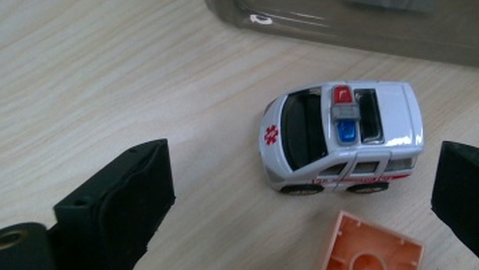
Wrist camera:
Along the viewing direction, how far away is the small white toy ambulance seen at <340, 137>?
Looks like 9.7 cm.
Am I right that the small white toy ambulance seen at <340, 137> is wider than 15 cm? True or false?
false
